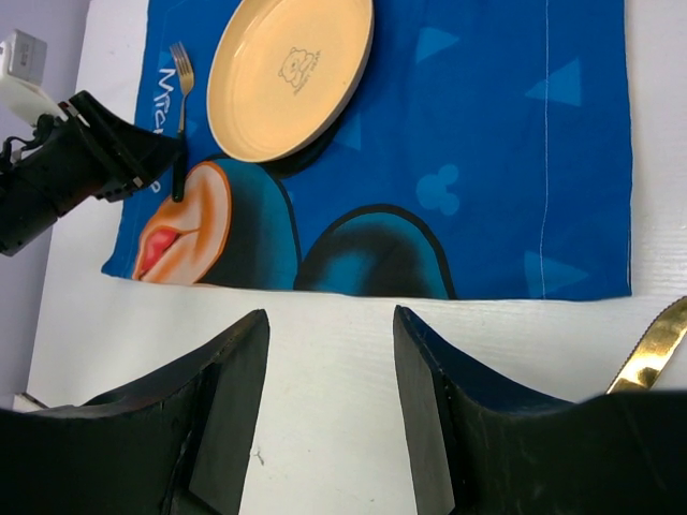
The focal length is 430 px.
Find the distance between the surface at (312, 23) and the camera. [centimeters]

38.8 cm

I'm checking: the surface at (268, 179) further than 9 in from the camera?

Yes

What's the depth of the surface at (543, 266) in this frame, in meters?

0.246 m

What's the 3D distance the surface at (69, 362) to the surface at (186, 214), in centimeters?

33.1 cm

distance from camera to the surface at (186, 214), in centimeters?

47.8 cm

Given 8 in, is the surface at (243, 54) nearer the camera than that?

No

